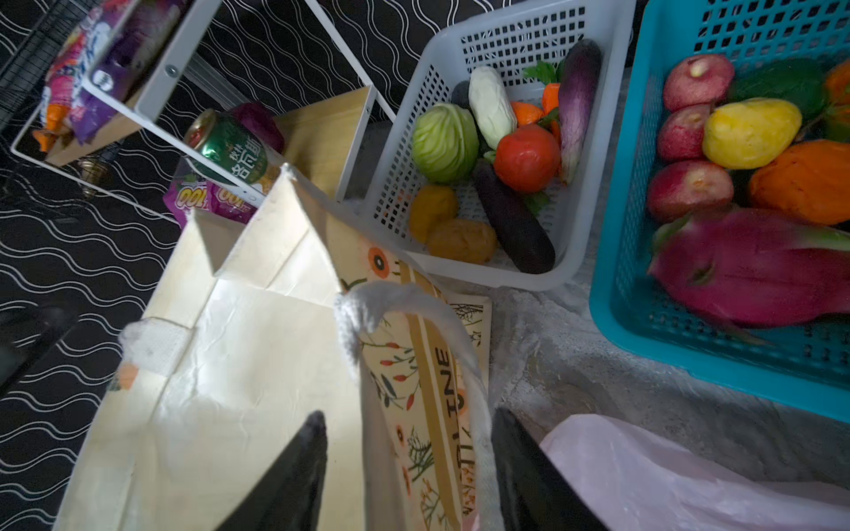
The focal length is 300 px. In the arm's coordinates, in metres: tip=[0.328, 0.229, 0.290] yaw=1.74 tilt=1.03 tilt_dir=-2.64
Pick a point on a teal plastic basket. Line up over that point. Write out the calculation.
Teal plastic basket: at (616, 275)
Spot straight below the gripper: (533, 422)
Offset right in the image ≈ 0.096 m
Offset up in the image ≈ 0.098 m
Image right, in the arm's axes = (cos(yaw), sin(yaw)) = (cos(1.74), sin(1.74)) = (-0.168, 0.986)
Image up, in the arm's axes = (-sin(yaw), cos(yaw)) = (-0.986, -0.168)
Move = offset right × image right + offset up × image up = 0.096 × (-0.168, 0.986) + 0.098 × (-0.986, -0.168) = (-0.113, 0.078) m
Target = tip + move = (0.328, 0.229) + (-0.113, 0.078) = (0.215, 0.307) m
Length of the move = √((-0.113)² + 0.078²) = 0.137 m
Already lined up (within 0.02 m)? 0.137 ≥ 0.02, so no
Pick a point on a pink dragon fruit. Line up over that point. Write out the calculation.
Pink dragon fruit: at (744, 266)
Spot straight below the gripper: (533, 422)
Offset right in the image ≈ 0.173 m
Offset up in the image ≈ 0.091 m
Image right, in the arm's axes = (cos(yaw), sin(yaw)) = (cos(1.74), sin(1.74)) = (-0.168, 0.986)
Image up, in the arm's axes = (-sin(yaw), cos(yaw)) = (-0.986, -0.168)
Move = offset right × image right + offset up × image up = 0.173 × (-0.168, 0.986) + 0.091 × (-0.986, -0.168) = (-0.119, 0.155) m
Target = tip + move = (0.328, 0.229) + (-0.119, 0.155) = (0.209, 0.384) m
Length of the move = √((-0.119)² + 0.155²) = 0.195 m
Already lined up (within 0.02 m)? 0.195 ≥ 0.02, so no
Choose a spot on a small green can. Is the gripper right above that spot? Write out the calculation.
Small green can: at (231, 151)
Spot straight below the gripper: (533, 422)
Offset right in the image ≈ -0.201 m
Offset up in the image ≈ 0.223 m
Image right, in the arm's axes = (cos(yaw), sin(yaw)) = (cos(1.74), sin(1.74)) = (-0.168, 0.986)
Image up, in the arm's axes = (-sin(yaw), cos(yaw)) = (-0.986, -0.168)
Move = offset right × image right + offset up × image up = -0.201 × (-0.168, 0.986) + 0.223 × (-0.986, -0.168) = (-0.186, -0.236) m
Target = tip + move = (0.328, 0.229) + (-0.186, -0.236) = (0.142, -0.007) m
Length of the move = √((-0.186)² + (-0.236)²) = 0.300 m
Lined up (within 0.02 m)? 0.300 ≥ 0.02, so no
